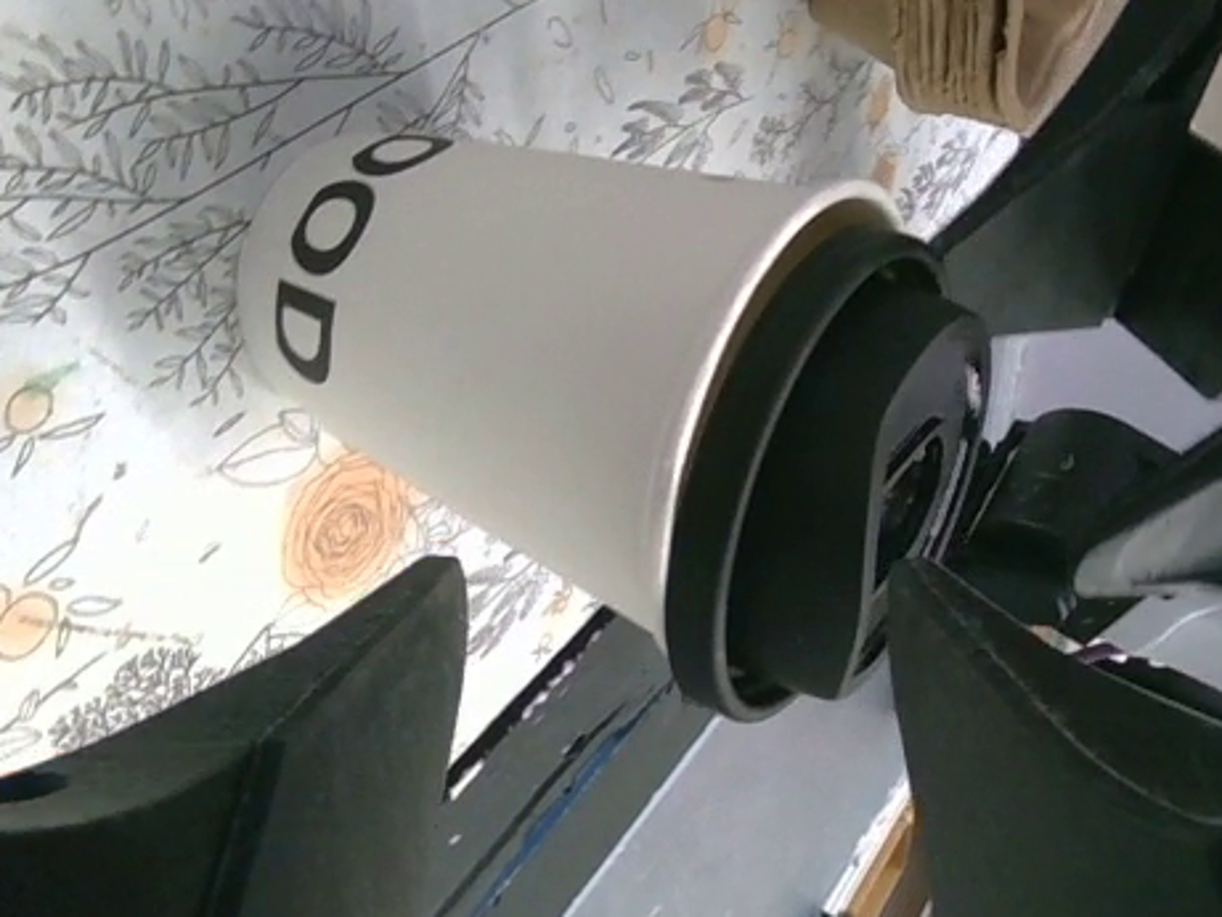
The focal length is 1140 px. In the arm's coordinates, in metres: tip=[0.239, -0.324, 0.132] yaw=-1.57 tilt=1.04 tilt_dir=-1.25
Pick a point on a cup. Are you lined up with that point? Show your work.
Cup: at (539, 319)
Spot straight below the gripper: (107, 328)
Gap right in the picture ≈ 0.024 m
Gap up in the picture ≈ 0.012 m
Picture right, in the arm's axes = (cos(yaw), sin(yaw)) = (cos(-1.57), sin(-1.57)) = (0.001, -1.000)
Picture up, in the arm's axes = (-sin(yaw), cos(yaw)) = (1.000, 0.001)
Move = gap right · picture right + gap up · picture up = 0.024 · (0.001, -1.000) + 0.012 · (1.000, 0.001) = (0.012, -0.024) m
New position = tip + move = (0.239, -0.324) + (0.012, -0.024) = (0.251, -0.348) m
Distance to move = √(0.012² + (-0.024)²) = 0.027 m
Lined up (within 0.02 m)? 0.027 ≥ 0.02, so no
